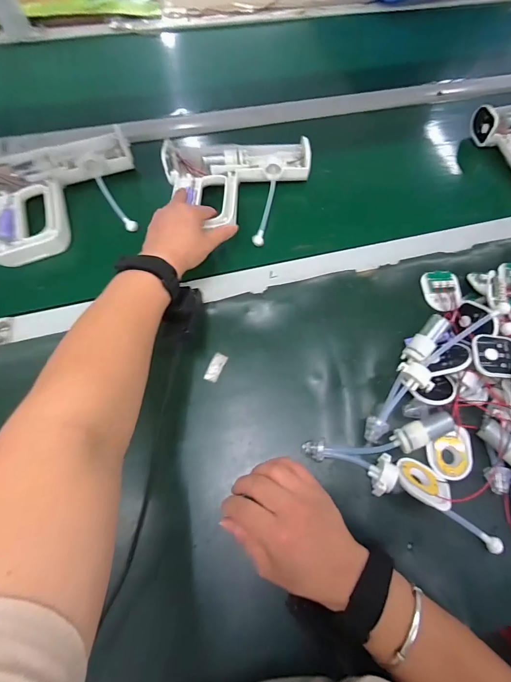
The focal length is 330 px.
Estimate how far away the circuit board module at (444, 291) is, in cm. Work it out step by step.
Opposite edges: (421, 291), (461, 291)
Physical span ≈ 5.4 cm
Span in the image = 461 - 421 = 40 px
Depth = focal length * physical span / span in the image = 330 * 5.4 / 40 = 44.6 cm
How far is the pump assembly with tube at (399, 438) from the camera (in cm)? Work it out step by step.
Opposite edges: (311, 459), (456, 425)
Physical span ≈ 15.8 cm
Span in the image = sqrt((456 - 311)^2 + (459 - 425)^2) = 149 px
Depth = focal length * physical span / span in the image = 330 * 15.8 / 149 = 35.0 cm
